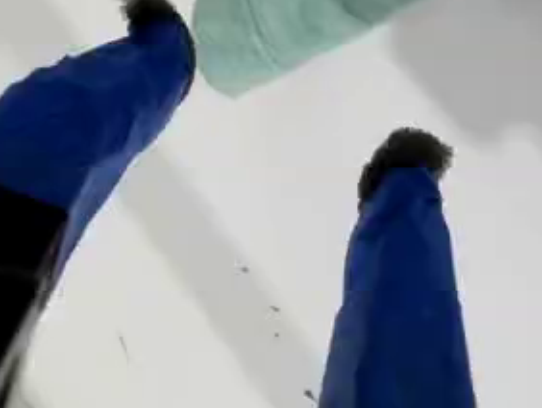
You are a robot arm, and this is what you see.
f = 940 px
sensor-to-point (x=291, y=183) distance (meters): 0.244
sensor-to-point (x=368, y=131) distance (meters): 0.216
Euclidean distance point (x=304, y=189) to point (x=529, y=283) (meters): 0.066
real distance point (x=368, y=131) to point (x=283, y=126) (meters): 0.028
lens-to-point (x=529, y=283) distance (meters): 0.202
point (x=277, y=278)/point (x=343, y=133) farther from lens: point (x=277, y=278)
